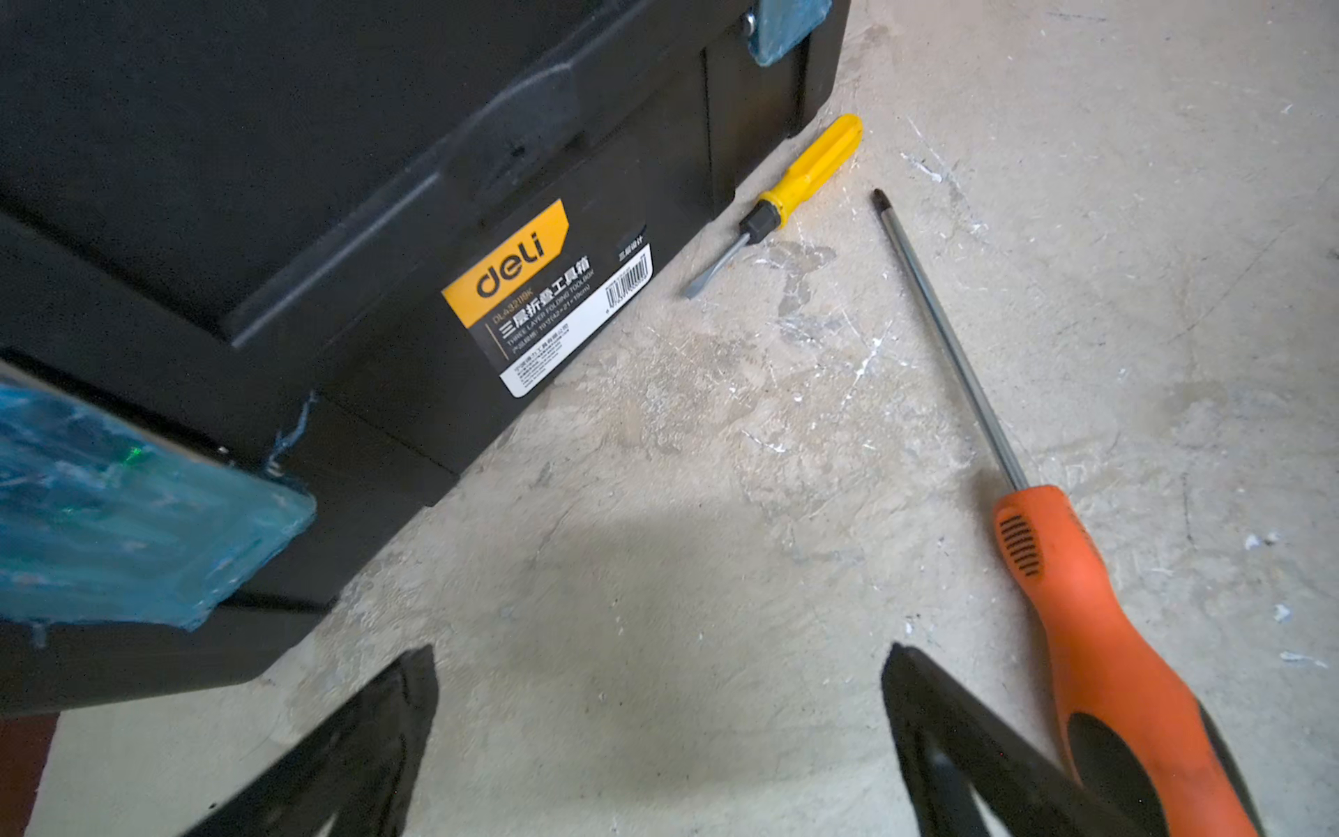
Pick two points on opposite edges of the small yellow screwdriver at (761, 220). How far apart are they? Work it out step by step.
Actual span ≈ 12.7 cm
Endpoints: (687, 296), (860, 120)
Span in the image = √((860 − 687)² + (296 − 120)²) = 247 px
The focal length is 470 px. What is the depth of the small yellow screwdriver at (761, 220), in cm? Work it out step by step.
Distance from the camera = focal length × actual span ÷ span in the image = 470 × 12.7 ÷ 247 = 24.2 cm
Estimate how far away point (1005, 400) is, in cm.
18.6
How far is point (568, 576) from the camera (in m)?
0.185
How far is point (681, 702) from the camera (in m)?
0.162
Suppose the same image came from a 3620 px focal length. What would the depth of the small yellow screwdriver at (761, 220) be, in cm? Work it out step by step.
Distance from the camera = focal length × actual span ÷ span in the image = 3620 × 12.7 ÷ 247 = 186.1 cm
